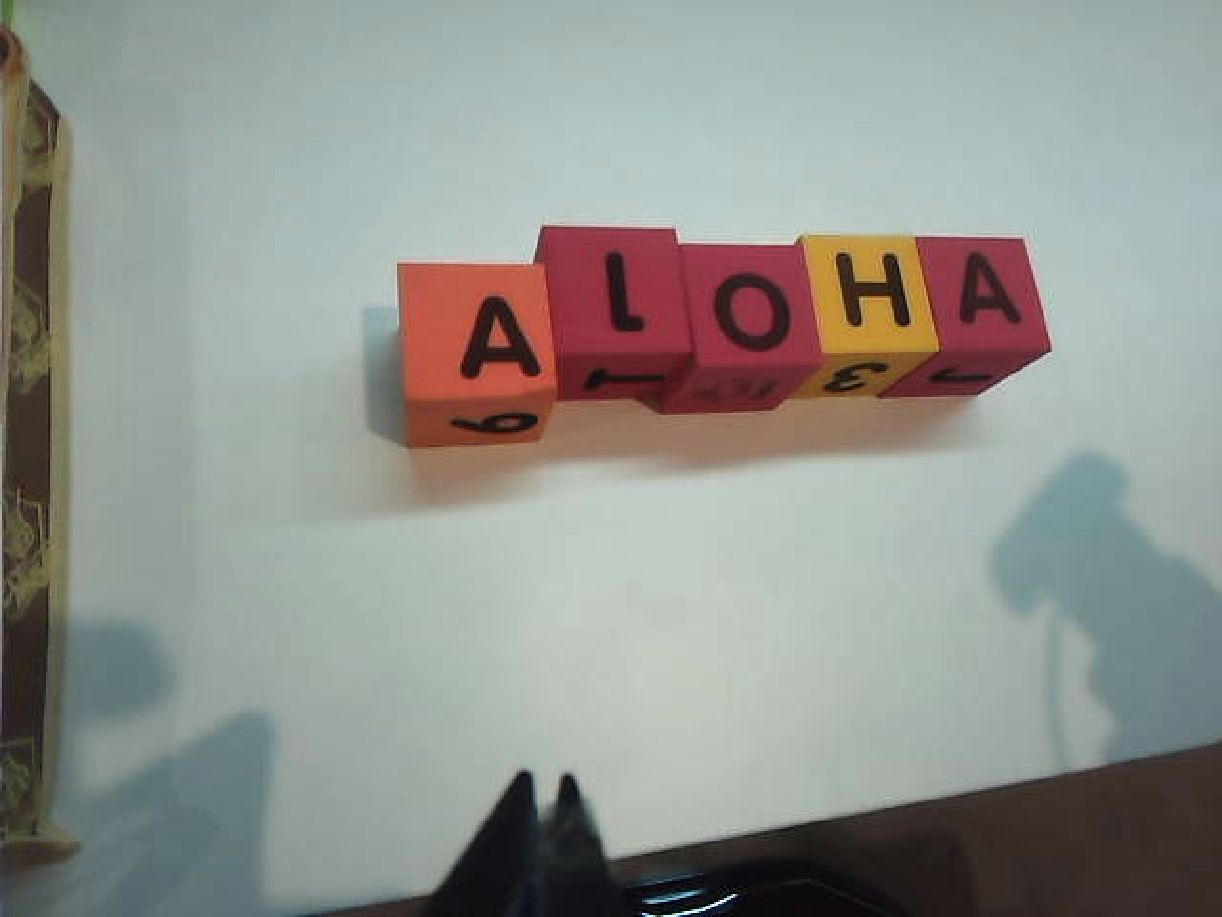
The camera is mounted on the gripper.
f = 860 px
Side to side, the width of the red block at (621, 335) is about 4.9 cm.
From the yellow block at (867, 277) to the red block at (621, 335) it is 10.5 cm.
